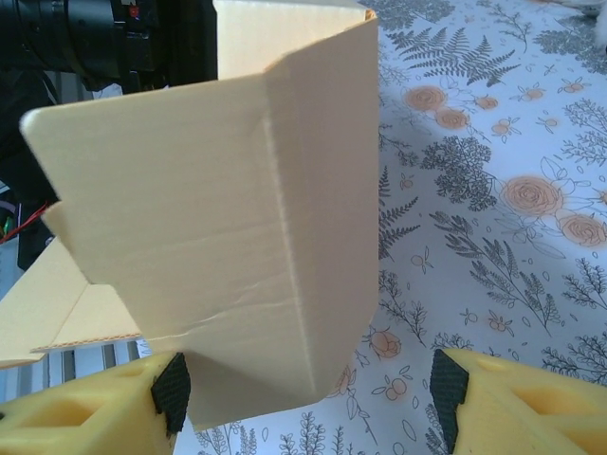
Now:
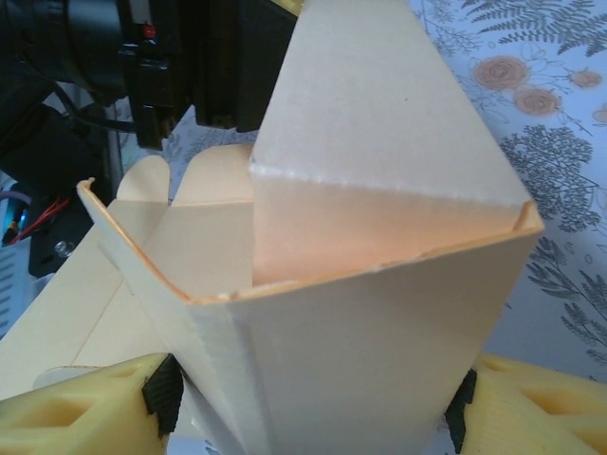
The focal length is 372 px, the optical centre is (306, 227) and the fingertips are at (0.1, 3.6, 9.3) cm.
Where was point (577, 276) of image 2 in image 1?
[480, 241]
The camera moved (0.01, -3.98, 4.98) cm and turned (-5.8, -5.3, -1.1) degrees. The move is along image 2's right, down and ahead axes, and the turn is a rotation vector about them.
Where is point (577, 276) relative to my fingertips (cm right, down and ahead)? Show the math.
Same point in image 1: (480, 241)
Lens distortion: small
Corrected for the turn = (480, 241) rotated by (5.8, 5.3, 1.1) degrees = (524, 207)
Shift in y = 207 - 276 = -69 px
Pixels from centre = 207 - 227 = -20 px
Depth = (focal length × move down - pixels from centre × move ahead) / shift = (372 × (-3.98) - (-20) × 4.98) / (-69) = (-1480.56 - (-99.6)) / (-69) = -1380.96 / (-69) = 20.0 cm
Right of the camera ≈ 14.8 cm
Down from the camera ≈ 2.7 cm
Offset = (right, down, depth) - fingertips = (14.8, 2.7, 20.0) - (0.1, 3.6, 9.3) = (14.7, -0.9, 10.7) cm
Would the fingertips close on that exact spot? no
